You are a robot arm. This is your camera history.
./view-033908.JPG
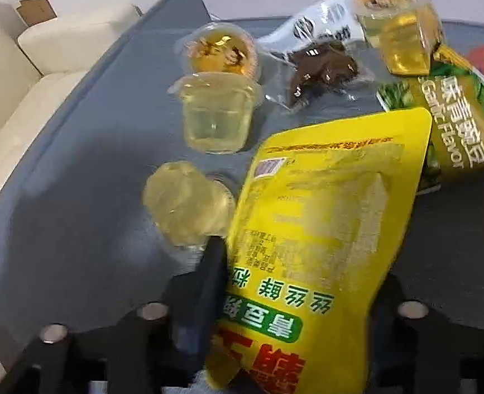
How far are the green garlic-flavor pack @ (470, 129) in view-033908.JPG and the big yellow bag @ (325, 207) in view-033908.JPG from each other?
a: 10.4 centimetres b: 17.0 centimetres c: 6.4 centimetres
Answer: c
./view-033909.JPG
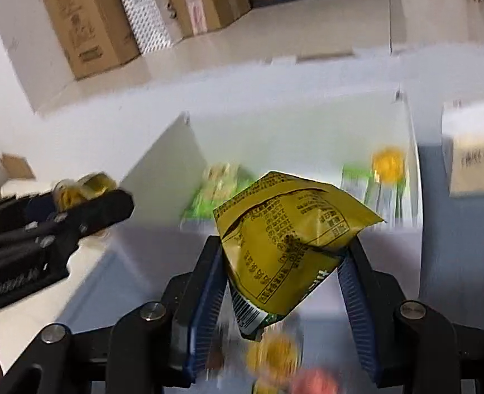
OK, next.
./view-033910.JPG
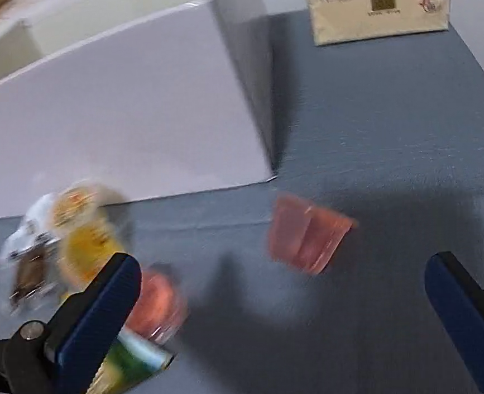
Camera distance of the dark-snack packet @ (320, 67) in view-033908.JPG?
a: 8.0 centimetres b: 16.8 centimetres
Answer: b
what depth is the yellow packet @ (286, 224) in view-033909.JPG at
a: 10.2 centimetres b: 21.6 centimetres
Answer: a
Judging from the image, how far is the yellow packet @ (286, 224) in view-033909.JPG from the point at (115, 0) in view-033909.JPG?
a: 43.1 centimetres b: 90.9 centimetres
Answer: b
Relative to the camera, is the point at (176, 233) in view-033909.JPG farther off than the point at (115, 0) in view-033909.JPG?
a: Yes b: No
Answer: b
